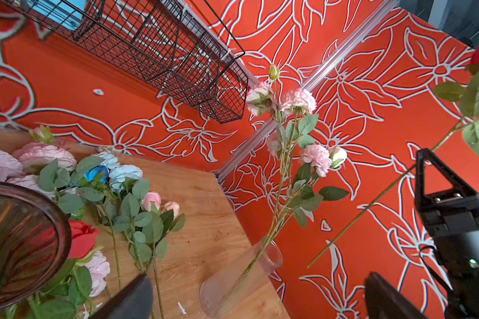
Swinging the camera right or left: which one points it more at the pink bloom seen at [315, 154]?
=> Right.
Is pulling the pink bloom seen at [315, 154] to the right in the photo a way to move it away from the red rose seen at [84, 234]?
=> Yes.
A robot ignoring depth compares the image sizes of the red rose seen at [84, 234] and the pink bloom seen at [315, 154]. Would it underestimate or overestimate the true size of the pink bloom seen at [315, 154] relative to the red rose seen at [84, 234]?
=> Underestimate.
